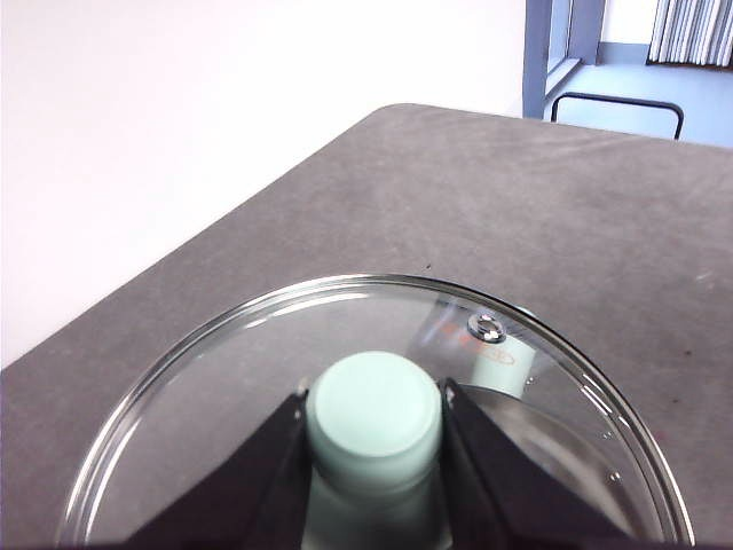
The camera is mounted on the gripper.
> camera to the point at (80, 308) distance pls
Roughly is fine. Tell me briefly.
Around 551 millimeters.
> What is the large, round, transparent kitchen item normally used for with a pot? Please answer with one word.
Covering
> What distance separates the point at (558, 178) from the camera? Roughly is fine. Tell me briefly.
It's about 650 millimeters away.
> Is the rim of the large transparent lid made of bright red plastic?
No, the rim of the transparent lid is silver and appears metallic.
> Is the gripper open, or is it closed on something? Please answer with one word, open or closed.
Closed
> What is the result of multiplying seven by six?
Seven multiplied by six equals forty-two.
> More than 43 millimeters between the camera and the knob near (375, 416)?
yes
